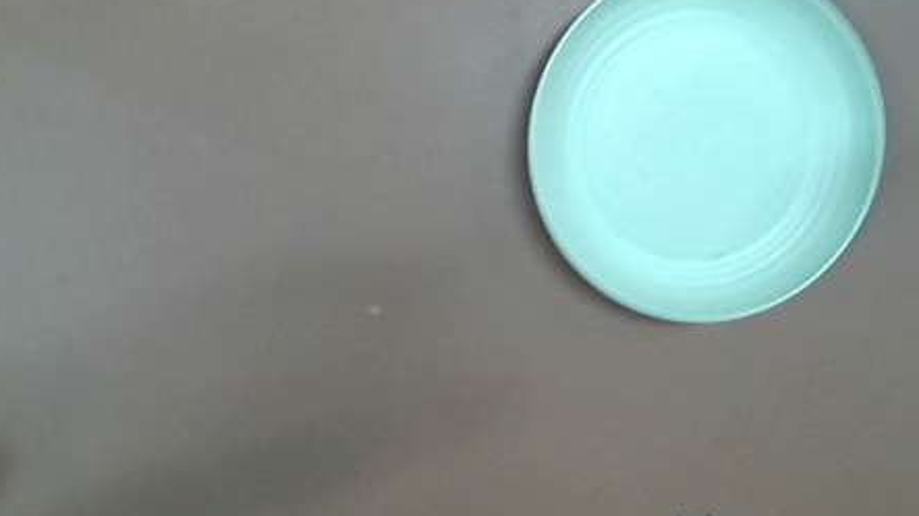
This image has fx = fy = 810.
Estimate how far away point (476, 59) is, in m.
0.51
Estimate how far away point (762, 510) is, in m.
0.55
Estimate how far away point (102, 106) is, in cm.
49.9
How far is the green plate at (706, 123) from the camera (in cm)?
51.0
